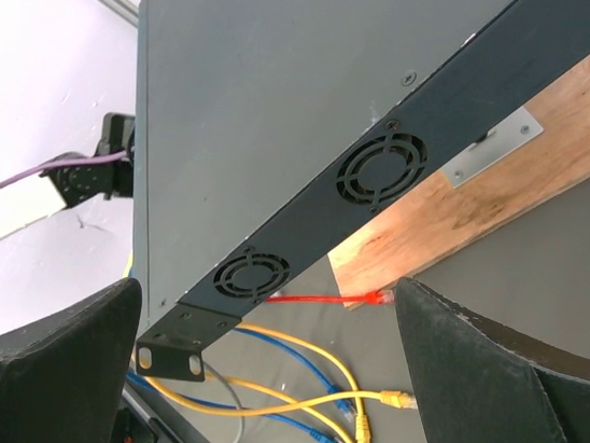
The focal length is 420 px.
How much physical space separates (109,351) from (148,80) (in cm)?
30.6

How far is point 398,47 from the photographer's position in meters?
0.153

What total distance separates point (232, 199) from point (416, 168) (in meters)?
0.084

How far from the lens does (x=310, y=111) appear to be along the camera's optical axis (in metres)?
0.178

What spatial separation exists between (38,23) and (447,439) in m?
1.000

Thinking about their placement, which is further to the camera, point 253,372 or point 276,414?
point 253,372

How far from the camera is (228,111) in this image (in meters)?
0.233

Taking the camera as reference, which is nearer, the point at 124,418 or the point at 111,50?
the point at 124,418

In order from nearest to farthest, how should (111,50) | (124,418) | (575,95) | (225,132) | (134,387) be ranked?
1. (225,132)
2. (575,95)
3. (124,418)
4. (134,387)
5. (111,50)

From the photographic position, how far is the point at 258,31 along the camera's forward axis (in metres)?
0.240

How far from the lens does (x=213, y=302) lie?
212 mm

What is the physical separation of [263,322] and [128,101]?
0.645 m

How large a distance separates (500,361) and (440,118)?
9.6 cm

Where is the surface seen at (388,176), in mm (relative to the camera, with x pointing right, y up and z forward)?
(37, 18, 171)

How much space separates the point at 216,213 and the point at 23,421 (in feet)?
0.444

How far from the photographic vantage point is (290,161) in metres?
0.176

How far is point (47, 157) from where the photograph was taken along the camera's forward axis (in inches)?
33.64

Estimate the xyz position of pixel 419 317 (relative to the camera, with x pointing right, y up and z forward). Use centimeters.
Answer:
(3.7, -2.8, 12.6)

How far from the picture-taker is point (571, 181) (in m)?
0.388

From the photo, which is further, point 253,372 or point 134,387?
point 134,387

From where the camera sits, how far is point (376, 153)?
16.1 centimetres

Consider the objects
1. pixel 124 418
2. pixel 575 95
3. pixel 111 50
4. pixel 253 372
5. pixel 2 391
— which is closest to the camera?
pixel 2 391

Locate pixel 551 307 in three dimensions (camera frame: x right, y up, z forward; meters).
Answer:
(0.221, -0.074, 0.367)
